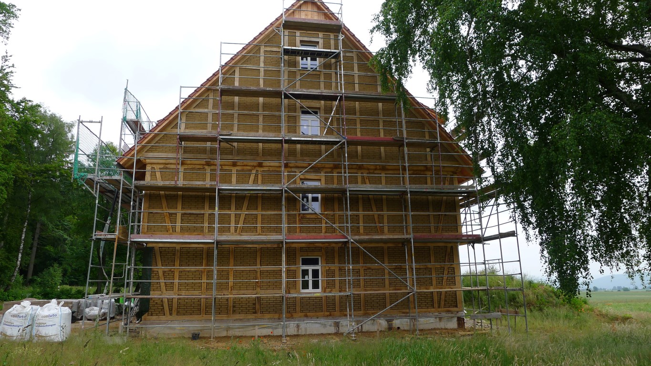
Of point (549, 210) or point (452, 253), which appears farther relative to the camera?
point (452, 253)

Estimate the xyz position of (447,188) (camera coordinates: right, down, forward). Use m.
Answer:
(4.03, 0.17, 13.84)

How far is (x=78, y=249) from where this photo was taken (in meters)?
31.3

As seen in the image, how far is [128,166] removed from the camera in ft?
44.6

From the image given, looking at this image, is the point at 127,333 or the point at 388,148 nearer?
the point at 127,333

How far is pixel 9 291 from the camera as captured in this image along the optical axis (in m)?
23.0

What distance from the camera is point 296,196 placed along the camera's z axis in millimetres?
13008

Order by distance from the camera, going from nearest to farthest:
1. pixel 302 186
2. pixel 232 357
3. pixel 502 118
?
pixel 232 357 < pixel 502 118 < pixel 302 186

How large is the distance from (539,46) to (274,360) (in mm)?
9058

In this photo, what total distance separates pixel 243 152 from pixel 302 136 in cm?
210

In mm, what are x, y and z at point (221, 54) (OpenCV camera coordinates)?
(-3509, -4354, 14164)

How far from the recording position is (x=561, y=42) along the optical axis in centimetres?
994

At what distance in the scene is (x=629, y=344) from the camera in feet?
31.1

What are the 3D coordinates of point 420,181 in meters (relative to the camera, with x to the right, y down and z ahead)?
(3.38, -0.06, 14.88)

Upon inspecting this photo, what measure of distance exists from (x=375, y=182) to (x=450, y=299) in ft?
15.3

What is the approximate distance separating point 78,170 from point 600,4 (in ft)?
48.1

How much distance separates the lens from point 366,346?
9164 millimetres

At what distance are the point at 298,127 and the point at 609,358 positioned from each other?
10673 millimetres

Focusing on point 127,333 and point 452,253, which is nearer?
point 127,333

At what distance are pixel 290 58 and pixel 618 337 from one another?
13109mm

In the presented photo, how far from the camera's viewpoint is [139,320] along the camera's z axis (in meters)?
12.6

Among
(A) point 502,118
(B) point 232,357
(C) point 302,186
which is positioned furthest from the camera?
(C) point 302,186

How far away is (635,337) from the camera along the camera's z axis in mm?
10680
